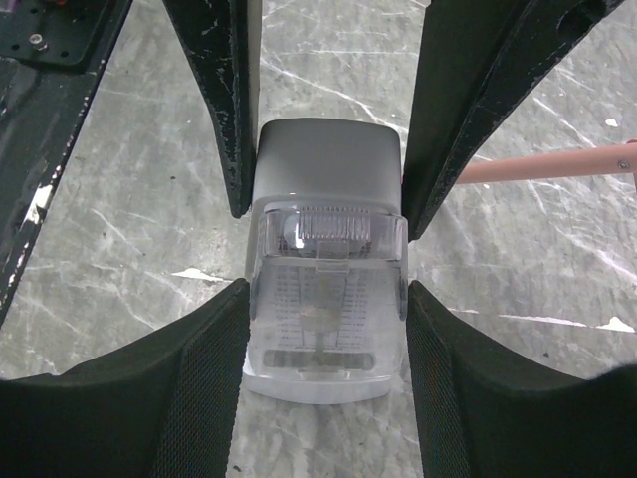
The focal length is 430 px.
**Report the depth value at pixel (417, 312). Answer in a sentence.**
From where the picture was taken, pixel (417, 312) is about 11.8 cm away.

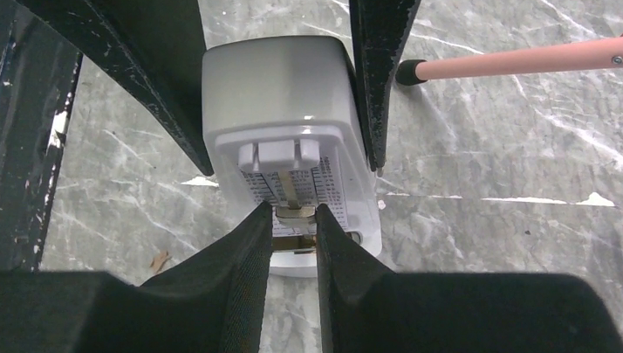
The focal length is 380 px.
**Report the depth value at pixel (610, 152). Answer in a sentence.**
From where the picture was taken, pixel (610, 152) is about 29.3 cm away.

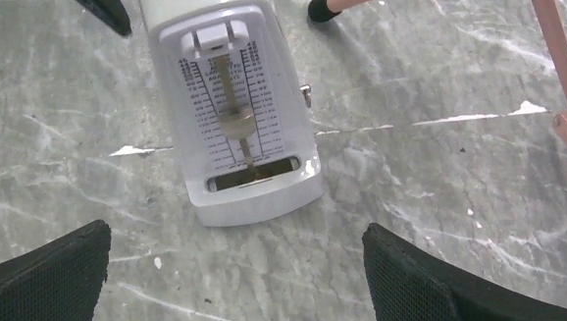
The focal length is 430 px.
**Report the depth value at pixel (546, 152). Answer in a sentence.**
From where the picture was taken, pixel (546, 152) is about 32.3 cm away.

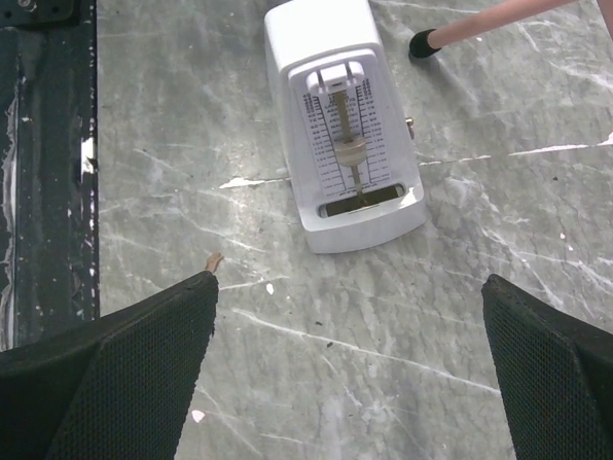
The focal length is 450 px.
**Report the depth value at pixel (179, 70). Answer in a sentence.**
From where the picture was taken, pixel (179, 70) is about 38.7 cm away.

